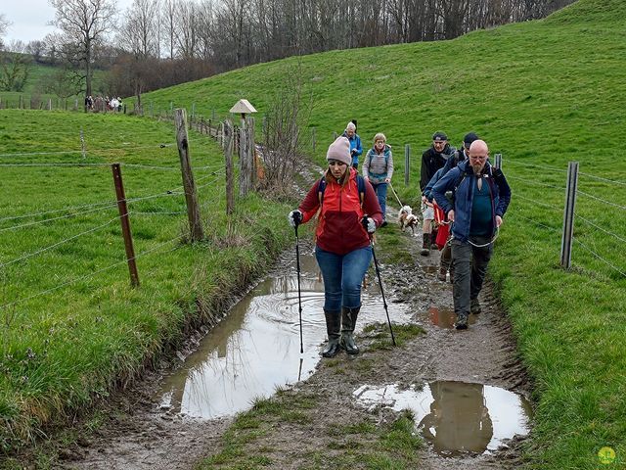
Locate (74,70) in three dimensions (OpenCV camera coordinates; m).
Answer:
(-27.30, -18.78, 77.00)

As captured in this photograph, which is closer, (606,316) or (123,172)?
(606,316)

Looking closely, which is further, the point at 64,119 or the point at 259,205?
the point at 64,119

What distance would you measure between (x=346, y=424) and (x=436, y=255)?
707 cm

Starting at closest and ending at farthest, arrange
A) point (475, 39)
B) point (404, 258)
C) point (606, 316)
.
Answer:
point (606, 316) → point (404, 258) → point (475, 39)

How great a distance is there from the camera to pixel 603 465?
4484 mm

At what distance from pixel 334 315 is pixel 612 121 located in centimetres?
2319

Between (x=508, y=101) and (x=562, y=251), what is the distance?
24993 millimetres

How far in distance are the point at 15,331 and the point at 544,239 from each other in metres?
8.93

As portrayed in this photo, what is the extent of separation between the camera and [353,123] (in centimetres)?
1504

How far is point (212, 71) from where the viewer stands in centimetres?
7962

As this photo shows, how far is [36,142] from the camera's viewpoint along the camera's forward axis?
2780 centimetres

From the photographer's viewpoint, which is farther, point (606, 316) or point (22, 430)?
point (606, 316)

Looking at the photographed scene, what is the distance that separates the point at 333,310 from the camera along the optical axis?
7500mm

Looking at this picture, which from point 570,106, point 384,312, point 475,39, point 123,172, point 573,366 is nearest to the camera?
point 573,366

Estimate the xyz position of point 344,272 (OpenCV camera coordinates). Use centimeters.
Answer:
(35, 41, 729)

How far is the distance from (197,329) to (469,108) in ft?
91.0

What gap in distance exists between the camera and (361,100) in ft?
133

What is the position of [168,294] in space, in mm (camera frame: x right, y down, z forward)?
(-1745, 716, 8125)

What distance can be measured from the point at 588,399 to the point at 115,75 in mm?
78094

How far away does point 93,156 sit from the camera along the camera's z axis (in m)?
24.5

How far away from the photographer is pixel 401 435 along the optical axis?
5.46m

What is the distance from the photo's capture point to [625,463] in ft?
14.5
